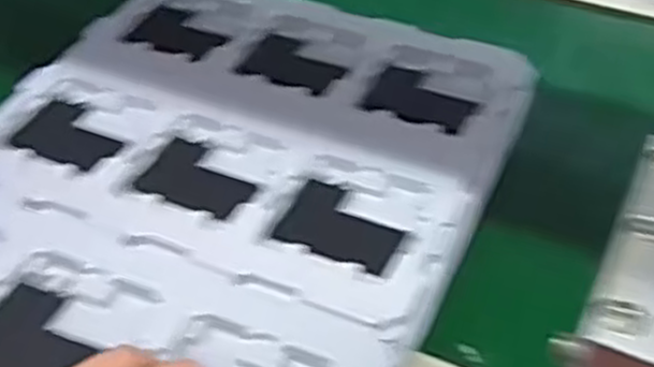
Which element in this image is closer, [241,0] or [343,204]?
[343,204]

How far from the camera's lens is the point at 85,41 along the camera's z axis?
648 mm

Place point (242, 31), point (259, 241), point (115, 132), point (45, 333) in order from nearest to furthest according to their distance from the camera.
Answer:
point (45, 333) → point (259, 241) → point (115, 132) → point (242, 31)

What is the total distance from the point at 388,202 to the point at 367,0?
0.563m

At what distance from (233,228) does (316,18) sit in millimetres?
243

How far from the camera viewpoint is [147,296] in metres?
0.444

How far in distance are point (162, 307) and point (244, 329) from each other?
1.70 inches

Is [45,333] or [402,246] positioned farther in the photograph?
[402,246]

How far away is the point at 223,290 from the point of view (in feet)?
1.498

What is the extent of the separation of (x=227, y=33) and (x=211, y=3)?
4.8cm

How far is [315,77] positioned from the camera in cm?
62.9

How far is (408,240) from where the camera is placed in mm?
506

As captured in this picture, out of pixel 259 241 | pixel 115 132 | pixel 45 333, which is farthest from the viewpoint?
pixel 115 132

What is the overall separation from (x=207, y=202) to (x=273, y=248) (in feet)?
0.190

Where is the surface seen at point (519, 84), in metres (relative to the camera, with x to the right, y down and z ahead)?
(0.135, -0.070, 0.608)

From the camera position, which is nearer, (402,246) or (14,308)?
(14,308)

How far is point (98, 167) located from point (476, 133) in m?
0.247

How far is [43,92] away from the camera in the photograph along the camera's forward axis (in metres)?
0.605

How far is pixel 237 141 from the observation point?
573mm

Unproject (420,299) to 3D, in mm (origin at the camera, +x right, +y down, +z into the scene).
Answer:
(51, 64, 477)

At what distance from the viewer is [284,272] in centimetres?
48.2

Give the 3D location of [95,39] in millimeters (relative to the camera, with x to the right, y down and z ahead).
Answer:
(-177, -110, 653)

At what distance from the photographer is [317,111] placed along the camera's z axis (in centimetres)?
60.2
